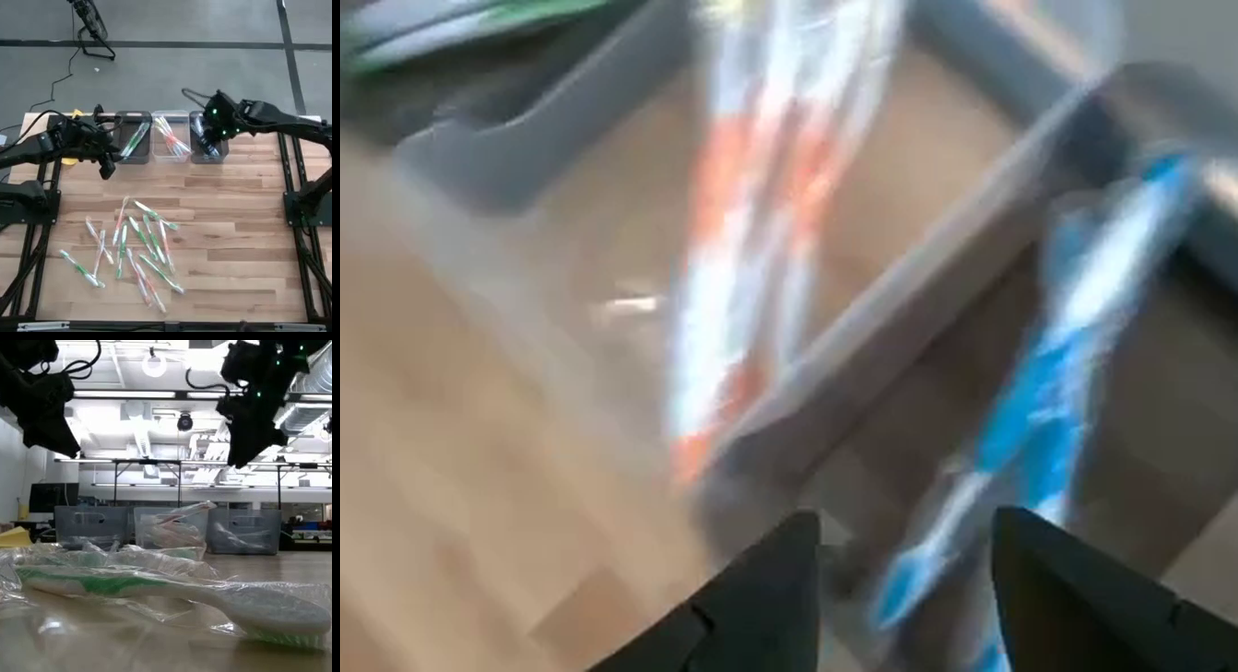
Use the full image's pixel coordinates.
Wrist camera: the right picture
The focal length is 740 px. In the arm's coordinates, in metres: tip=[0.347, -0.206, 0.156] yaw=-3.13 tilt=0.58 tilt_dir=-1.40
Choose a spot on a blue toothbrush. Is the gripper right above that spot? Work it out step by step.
Blue toothbrush: pixel (1050, 432)
Going straight down, the gripper lands at: (919, 554)
Gap right in the image ≈ 0.042 m
Gap up in the image ≈ 0.039 m
Image right, in the arm's axes = (cos(yaw), sin(yaw)) = (cos(-3.13), sin(-3.13)) = (-1.000, -0.012)
Image up, in the arm's axes = (-sin(yaw), cos(yaw)) = (0.012, -1.000)
Move = gap right · image right + gap up · image up = 0.042 · (-1.000, -0.012) + 0.039 · (0.012, -1.000) = (-0.042, -0.040) m
Goal = tip + move = (0.347, -0.206) + (-0.042, -0.040) = (0.305, -0.246) m
Distance to move = √((-0.042)² + (-0.040)²) = 0.058 m
Lined up (within 0.02 m)? 0.058 ≥ 0.02, so no
